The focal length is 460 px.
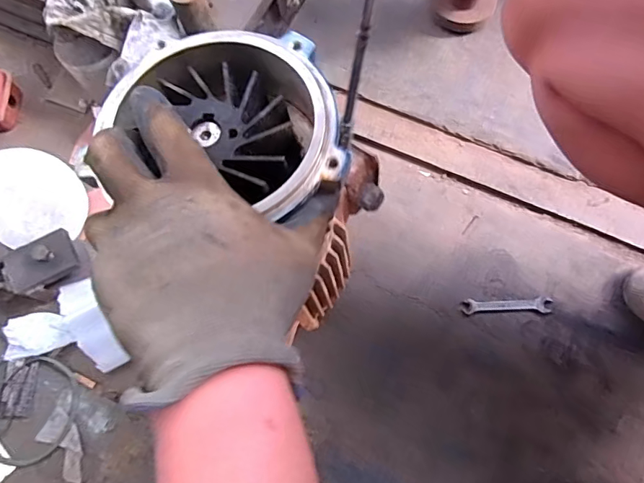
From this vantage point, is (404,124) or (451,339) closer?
(451,339)

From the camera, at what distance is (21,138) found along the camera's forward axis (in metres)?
0.864

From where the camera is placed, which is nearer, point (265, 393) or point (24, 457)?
point (265, 393)

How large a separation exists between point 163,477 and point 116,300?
9.4 cm

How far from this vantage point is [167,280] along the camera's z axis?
0.801 ft

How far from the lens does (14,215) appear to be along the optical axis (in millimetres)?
763

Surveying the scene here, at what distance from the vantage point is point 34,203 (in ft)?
2.504

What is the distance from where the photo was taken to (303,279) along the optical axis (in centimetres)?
26.6

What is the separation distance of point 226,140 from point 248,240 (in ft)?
0.282

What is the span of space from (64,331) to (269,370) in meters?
0.617

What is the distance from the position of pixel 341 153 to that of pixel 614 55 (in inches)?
9.36

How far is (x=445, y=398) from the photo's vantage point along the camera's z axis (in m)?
0.652

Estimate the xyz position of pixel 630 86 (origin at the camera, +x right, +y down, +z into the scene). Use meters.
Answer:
(0.245, -0.124, 0.349)

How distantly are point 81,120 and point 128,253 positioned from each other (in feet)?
2.422

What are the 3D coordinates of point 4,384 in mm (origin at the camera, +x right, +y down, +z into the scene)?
(-468, 212, 719)

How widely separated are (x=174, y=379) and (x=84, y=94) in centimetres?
81.8

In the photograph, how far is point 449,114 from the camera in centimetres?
78.5

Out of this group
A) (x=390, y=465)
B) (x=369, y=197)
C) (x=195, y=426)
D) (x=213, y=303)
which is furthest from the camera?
(x=390, y=465)

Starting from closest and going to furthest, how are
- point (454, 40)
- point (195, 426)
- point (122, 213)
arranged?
point (195, 426), point (122, 213), point (454, 40)

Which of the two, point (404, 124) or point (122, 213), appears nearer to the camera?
point (122, 213)

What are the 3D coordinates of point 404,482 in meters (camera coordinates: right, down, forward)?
(0.113, 0.331, 0.625)

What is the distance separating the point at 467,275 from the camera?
0.704 metres

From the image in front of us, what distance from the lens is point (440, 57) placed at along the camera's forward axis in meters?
0.831
